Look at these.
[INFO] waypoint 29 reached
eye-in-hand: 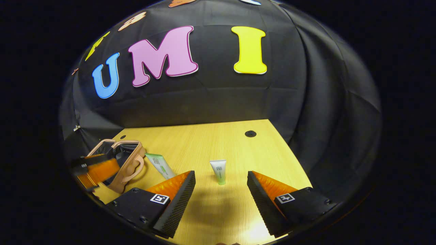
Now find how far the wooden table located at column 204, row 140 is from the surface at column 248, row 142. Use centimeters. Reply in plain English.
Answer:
The surface at column 248, row 142 and the wooden table located at column 204, row 140 are 20.3 centimeters apart.
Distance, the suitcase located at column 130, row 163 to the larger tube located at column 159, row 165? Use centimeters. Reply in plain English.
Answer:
The suitcase located at column 130, row 163 and the larger tube located at column 159, row 165 sit about 20.2 centimeters from each other.
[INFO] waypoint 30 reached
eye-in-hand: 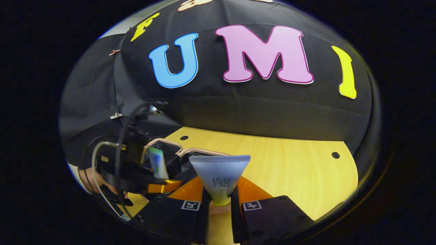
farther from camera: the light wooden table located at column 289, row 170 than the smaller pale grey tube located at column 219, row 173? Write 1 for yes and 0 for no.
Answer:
1
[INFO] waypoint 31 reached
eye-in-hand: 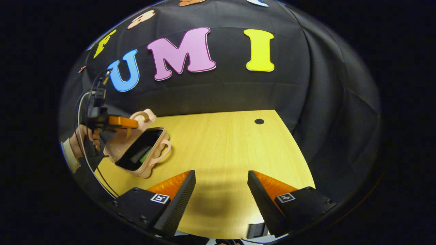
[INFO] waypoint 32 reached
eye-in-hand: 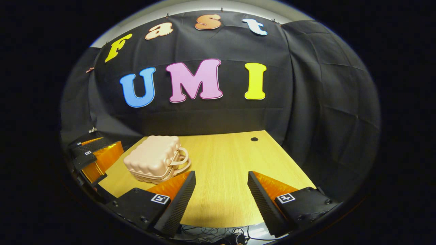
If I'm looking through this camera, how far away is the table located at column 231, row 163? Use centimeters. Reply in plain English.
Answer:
The distance between the lens and the table located at column 231, row 163 is 52.6 centimeters.
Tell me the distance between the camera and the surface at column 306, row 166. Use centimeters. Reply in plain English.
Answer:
The distance from the camera to the surface at column 306, row 166 comes out to 63.9 centimeters.
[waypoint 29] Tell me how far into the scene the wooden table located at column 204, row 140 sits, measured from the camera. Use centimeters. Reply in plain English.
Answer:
The distance from the camera to the wooden table located at column 204, row 140 comes out to 50.5 centimeters.
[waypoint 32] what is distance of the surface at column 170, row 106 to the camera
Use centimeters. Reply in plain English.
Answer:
The depth of the surface at column 170, row 106 is 70.8 centimeters.
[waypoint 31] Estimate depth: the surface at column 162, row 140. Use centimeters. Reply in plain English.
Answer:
The distance from the camera to the surface at column 162, row 140 comes out to 47.2 centimeters.
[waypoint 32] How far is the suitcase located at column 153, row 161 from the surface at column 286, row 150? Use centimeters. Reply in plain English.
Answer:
The suitcase located at column 153, row 161 and the surface at column 286, row 150 sit about 105.5 centimeters from each other.
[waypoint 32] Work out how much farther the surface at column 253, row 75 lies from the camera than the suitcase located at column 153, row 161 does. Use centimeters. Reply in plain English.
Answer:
How much farther the surface at column 253, row 75 is than the suitcase located at column 153, row 161 from the camera: 31.5 centimeters.
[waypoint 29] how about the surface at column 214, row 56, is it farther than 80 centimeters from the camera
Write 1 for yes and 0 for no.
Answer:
0
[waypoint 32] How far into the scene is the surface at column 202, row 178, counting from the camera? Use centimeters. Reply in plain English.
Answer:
The surface at column 202, row 178 is at a depth of 43.2 centimeters.
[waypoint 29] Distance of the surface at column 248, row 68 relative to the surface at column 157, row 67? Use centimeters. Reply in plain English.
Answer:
Going straight from the surface at column 157, row 67 to the surface at column 248, row 68 covers 42.3 centimeters.
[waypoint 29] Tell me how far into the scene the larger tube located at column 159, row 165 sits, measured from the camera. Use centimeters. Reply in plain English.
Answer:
The depth of the larger tube located at column 159, row 165 is 23.7 centimeters.
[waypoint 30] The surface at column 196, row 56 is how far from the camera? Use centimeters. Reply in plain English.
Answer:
The picture puts the surface at column 196, row 56 at a depth of 37.7 centimeters.
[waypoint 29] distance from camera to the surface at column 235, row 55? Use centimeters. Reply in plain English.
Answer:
The depth of the surface at column 235, row 55 is 38.3 centimeters.
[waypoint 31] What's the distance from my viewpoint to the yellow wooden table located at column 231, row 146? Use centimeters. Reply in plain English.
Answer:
The camera is separated from the yellow wooden table located at column 231, row 146 by 46.4 centimeters.
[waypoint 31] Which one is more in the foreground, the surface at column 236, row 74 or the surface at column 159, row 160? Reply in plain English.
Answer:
Of the surface at column 236, row 74 and the surface at column 159, row 160, nearest the camera position is the surface at column 159, row 160.
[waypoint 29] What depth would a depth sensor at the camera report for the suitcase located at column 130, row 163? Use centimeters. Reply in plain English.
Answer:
The estimated depth of the suitcase located at column 130, row 163 from the camera is 29.8 centimeters.
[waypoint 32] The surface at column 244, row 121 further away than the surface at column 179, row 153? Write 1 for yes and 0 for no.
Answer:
1
